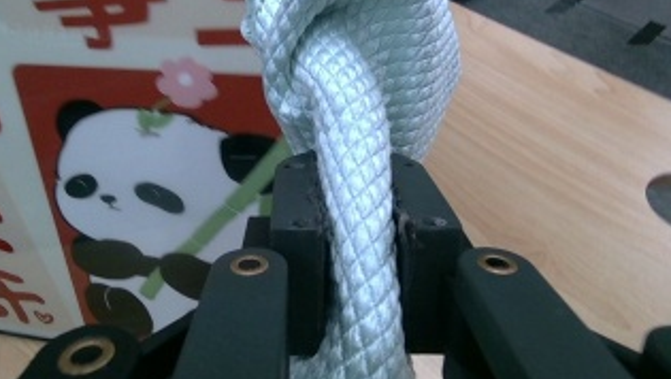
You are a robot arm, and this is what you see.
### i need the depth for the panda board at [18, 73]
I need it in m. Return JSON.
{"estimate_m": 0.166}

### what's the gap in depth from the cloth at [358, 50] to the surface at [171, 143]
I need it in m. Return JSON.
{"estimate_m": 0.082}

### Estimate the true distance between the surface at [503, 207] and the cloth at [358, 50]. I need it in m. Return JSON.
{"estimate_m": 0.251}

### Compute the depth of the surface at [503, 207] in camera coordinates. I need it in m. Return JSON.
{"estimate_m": 0.318}

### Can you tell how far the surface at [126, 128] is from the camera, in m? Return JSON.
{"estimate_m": 0.175}

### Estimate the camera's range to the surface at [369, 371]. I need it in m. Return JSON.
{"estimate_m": 0.075}

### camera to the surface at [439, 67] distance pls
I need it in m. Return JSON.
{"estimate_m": 0.103}

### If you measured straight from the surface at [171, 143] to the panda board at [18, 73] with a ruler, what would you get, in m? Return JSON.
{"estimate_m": 0.063}

